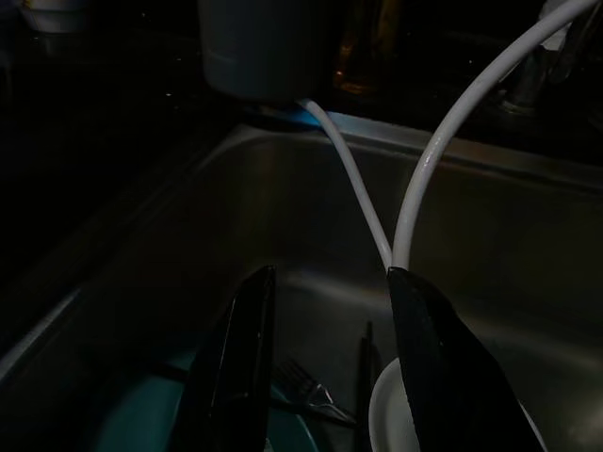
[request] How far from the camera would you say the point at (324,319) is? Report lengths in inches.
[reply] Depth: 17.2 inches.
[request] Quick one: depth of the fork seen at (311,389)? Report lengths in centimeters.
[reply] The camera is 38.4 centimeters from the fork seen at (311,389).
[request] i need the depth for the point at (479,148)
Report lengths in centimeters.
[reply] Maybe 34.6 centimeters.
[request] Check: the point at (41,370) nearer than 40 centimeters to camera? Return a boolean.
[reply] True
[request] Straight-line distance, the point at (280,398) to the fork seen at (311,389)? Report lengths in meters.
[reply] It's about 0.080 meters.
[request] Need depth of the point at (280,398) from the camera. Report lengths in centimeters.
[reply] Close to 31.2 centimeters.
